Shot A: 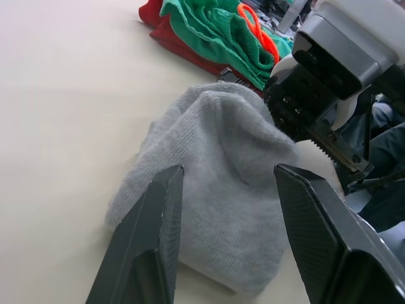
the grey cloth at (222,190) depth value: 121 millimeters.
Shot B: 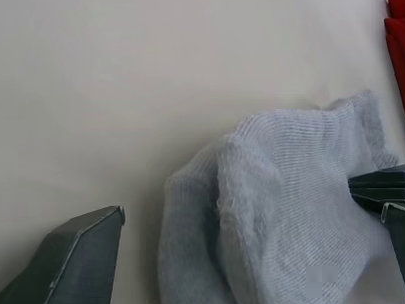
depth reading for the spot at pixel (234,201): 93 millimeters.
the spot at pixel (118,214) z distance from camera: 88 millimeters.
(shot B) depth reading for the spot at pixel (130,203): 99 millimeters.
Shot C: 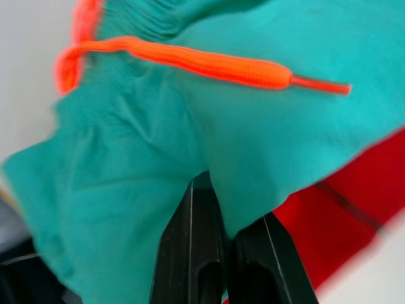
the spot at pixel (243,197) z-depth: 66 millimeters.
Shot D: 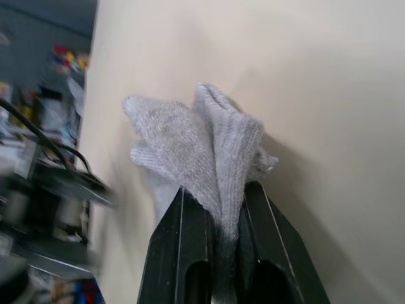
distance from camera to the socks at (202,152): 74 millimeters.
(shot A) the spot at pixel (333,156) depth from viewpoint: 148 millimeters.
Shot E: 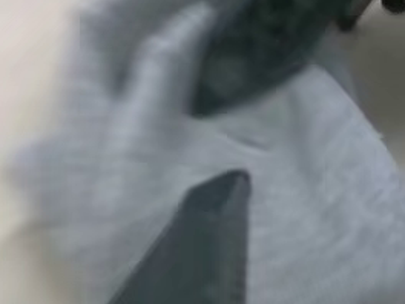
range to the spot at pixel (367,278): 110 millimeters.
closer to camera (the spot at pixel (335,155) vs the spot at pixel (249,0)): The spot at pixel (335,155).
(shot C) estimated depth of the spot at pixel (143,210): 99 millimeters.
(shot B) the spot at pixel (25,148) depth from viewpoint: 88 millimeters.
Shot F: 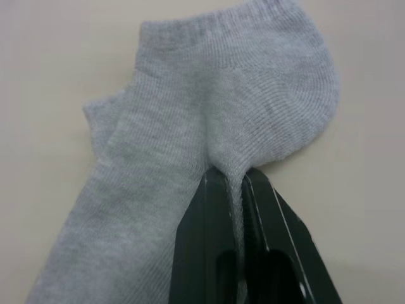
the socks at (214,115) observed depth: 94 millimeters.
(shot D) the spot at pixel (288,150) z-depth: 89 millimeters.
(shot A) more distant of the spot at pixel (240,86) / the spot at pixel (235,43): The spot at pixel (235,43).
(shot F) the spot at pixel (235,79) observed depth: 96 millimeters.
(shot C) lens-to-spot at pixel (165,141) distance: 108 millimeters.
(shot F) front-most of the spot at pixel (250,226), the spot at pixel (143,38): The spot at pixel (250,226).
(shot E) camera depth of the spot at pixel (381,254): 112 millimeters.
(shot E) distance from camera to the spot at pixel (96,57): 134 millimeters.
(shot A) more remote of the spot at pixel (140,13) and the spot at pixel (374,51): The spot at pixel (140,13).
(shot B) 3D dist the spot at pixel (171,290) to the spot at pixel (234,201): 26 millimeters.
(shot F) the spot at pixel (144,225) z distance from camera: 89 millimeters.
